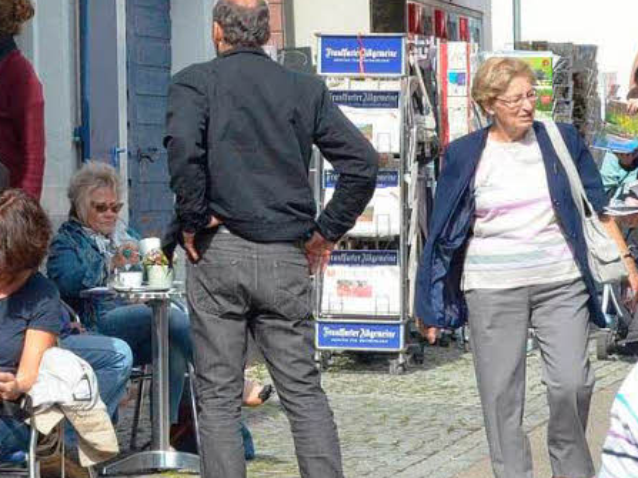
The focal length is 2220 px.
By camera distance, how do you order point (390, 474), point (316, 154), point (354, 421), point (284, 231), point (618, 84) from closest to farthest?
point (284, 231) < point (390, 474) < point (354, 421) < point (316, 154) < point (618, 84)

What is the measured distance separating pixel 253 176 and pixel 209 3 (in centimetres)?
674

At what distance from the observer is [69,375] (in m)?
6.67

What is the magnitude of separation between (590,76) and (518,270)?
36.3 feet

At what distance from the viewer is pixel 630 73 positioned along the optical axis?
2752cm

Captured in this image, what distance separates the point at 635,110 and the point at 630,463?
49.4 feet

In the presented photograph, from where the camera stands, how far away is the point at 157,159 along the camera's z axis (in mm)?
13422

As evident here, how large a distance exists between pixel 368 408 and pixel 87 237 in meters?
2.58

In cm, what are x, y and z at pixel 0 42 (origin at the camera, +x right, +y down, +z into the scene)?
(-134, -83, 932)

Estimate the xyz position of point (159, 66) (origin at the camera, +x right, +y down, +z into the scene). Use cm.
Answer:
(-99, -107, 1372)

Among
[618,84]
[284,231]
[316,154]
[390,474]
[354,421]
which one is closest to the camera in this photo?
[284,231]

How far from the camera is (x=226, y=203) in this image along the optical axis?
734cm

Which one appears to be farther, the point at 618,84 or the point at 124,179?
the point at 618,84

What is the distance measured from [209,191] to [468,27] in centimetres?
1439

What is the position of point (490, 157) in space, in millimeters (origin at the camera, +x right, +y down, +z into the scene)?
(630, -300, 8203)

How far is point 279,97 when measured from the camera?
7419 mm

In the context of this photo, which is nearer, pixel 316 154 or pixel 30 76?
pixel 30 76

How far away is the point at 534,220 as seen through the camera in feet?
26.6

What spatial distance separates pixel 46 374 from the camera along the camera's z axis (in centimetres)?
666

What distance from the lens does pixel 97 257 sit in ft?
30.9

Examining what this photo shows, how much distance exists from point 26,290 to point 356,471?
2843 millimetres

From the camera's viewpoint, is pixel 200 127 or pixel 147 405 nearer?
pixel 200 127

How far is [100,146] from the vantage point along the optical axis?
12.0m
